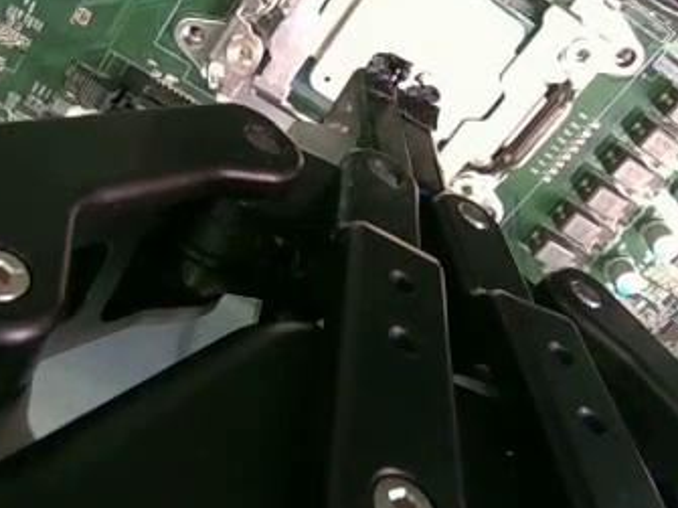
- Estimate how far from the lens the spot at column 343, row 446 is. [centimetres]
- approx. 6.9 centimeters
- Check whether the distance from the camera to the spot at column 644, row 506 is below 20 centimeters.
- yes
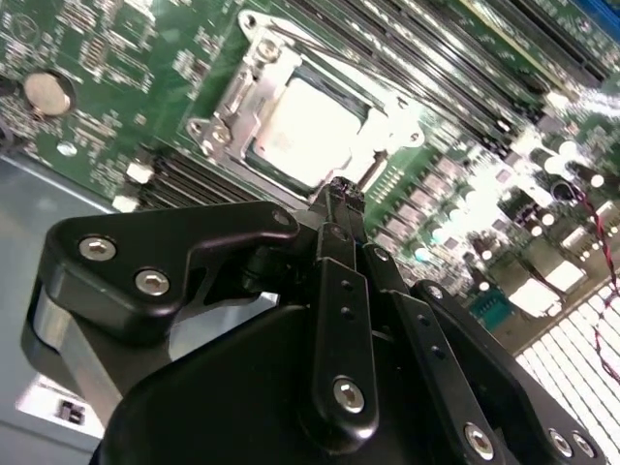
- Estimate how far from the lens the spot at column 36, row 181 is. [centimetres]
- approx. 19.5 centimeters
- Check whether the distance from the camera to the spot at column 136, row 84 is below 30 centimeters.
- yes
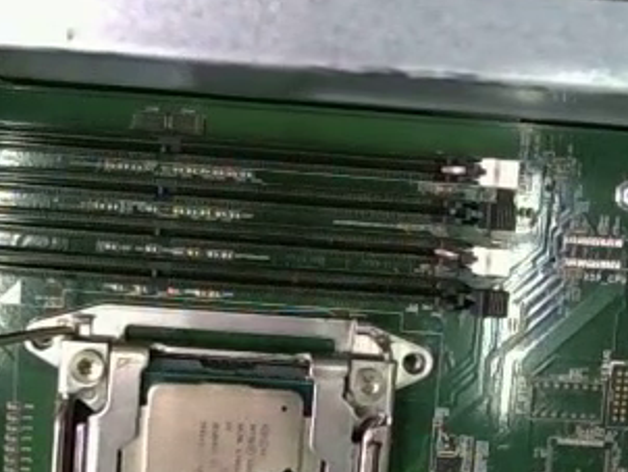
- Estimate how far from the lens the spot at column 119, row 265 is. [centimetres]
- approx. 20.3 centimeters
- Check whether the distance from the camera to the spot at column 466, row 84 is below 3 centimeters.
- no
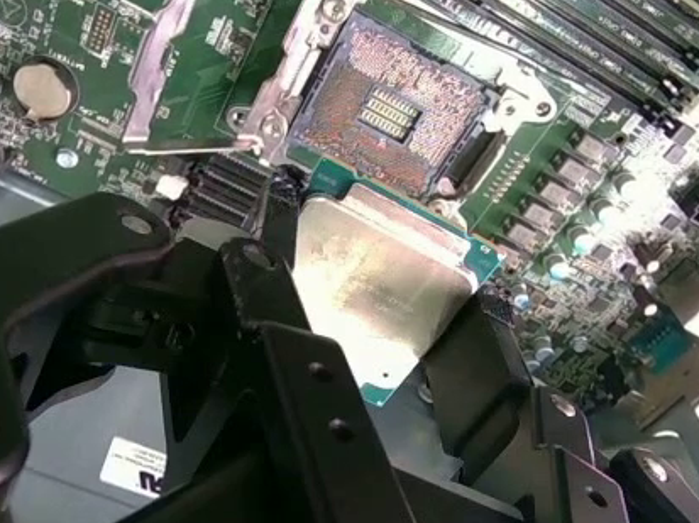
- Estimate how far from the lens the spot at column 212, row 258 is. [centimetres]
- approx. 11.6 centimeters
- Check whether the distance from the camera to the spot at column 660, row 290 is below 10 centimeters.
- no
